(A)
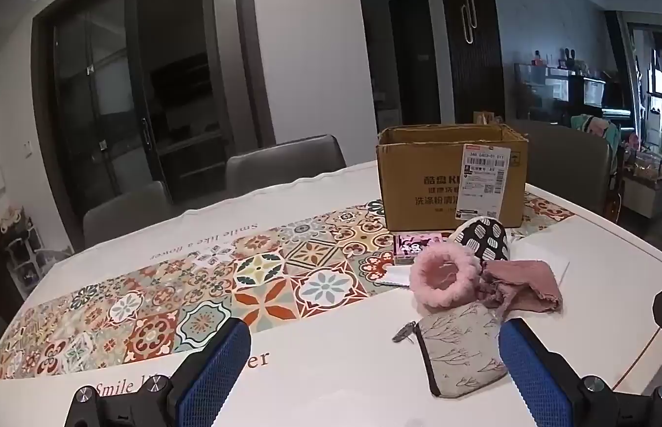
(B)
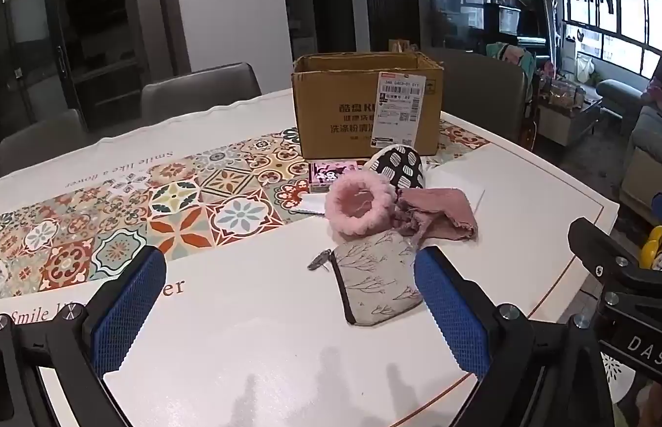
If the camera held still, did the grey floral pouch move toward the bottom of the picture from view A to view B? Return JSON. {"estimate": "no"}
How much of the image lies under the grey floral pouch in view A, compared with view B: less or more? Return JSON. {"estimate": "less"}
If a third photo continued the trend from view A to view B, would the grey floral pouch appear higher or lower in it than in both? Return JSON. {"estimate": "higher"}
